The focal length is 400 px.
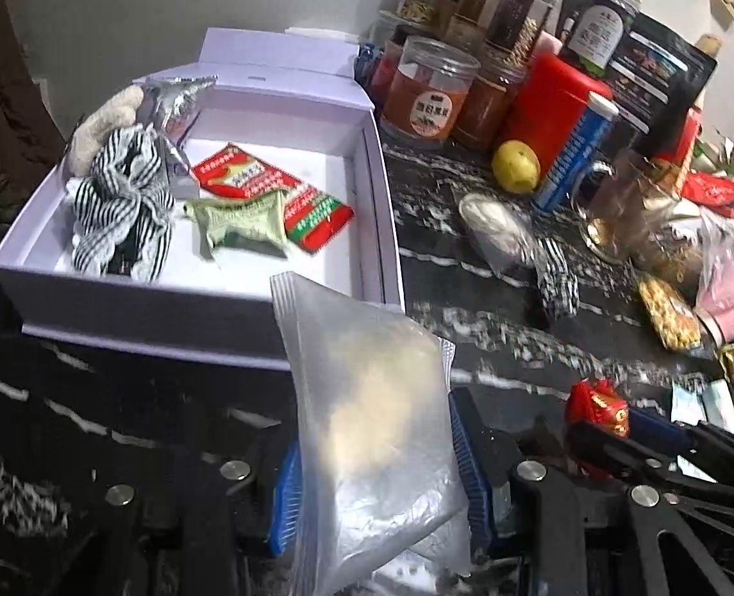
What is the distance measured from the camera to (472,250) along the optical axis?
32.2 centimetres

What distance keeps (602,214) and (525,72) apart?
7.27 inches

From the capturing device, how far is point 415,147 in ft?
1.35

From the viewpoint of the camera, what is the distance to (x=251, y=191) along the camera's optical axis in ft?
0.91

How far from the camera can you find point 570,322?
29.9 centimetres

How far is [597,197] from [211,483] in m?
0.43

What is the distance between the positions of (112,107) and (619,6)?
0.46 metres

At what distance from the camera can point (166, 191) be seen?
0.725ft

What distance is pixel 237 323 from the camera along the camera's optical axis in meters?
0.18

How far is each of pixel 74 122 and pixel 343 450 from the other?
35.50 inches

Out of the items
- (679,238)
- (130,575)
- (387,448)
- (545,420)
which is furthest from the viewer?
(679,238)

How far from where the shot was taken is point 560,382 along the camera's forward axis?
25.6 centimetres

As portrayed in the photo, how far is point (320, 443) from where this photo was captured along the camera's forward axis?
0.10 m

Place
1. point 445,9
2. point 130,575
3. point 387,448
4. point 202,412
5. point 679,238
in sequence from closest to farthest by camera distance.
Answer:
point 130,575
point 387,448
point 202,412
point 679,238
point 445,9

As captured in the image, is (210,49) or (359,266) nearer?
(359,266)

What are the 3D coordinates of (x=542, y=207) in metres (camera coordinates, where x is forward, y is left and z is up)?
(0.390, -0.190, 0.099)

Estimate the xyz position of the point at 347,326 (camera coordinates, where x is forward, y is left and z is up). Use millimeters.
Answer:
(118, 6, -9)

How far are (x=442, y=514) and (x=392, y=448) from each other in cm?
2.5

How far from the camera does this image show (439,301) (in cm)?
27.5

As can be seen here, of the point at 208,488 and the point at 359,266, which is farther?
the point at 359,266

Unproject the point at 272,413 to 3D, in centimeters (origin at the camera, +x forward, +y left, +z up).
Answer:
(19.4, 4.9, -5.9)

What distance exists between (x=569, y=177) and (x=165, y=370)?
0.40 m
